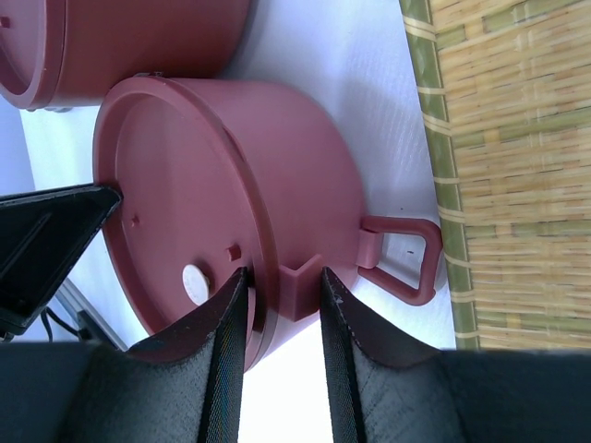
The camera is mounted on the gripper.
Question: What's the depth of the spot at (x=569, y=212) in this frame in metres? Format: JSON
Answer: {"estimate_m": 0.116}

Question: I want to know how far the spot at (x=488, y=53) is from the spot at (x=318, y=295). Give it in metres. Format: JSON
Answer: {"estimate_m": 0.099}

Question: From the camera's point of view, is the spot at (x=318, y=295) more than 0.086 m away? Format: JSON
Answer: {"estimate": true}

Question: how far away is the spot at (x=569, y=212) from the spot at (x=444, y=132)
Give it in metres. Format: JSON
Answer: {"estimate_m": 0.048}

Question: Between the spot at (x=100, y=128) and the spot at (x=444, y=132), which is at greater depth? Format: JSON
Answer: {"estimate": "spot at (x=100, y=128)"}

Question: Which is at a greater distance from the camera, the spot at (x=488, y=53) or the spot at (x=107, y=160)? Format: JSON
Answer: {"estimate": "spot at (x=107, y=160)"}

